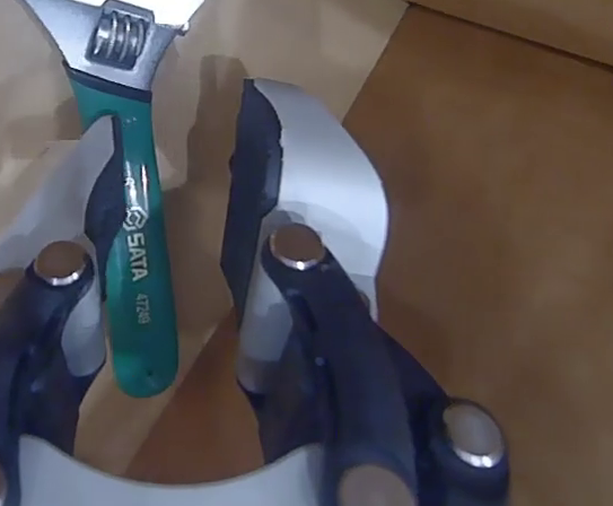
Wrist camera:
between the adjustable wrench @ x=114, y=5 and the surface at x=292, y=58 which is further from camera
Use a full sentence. Out of the adjustable wrench @ x=114, y=5 and the surface at x=292, y=58, the one further from the camera is the surface at x=292, y=58.
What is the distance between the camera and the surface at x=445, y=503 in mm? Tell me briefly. The surface at x=445, y=503 is at a depth of 74 millimetres.
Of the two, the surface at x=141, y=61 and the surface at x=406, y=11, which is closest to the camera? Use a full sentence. Between the surface at x=141, y=61 and the surface at x=406, y=11, the one closer to the camera is the surface at x=141, y=61.
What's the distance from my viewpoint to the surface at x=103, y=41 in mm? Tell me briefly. The surface at x=103, y=41 is at a depth of 111 millimetres.
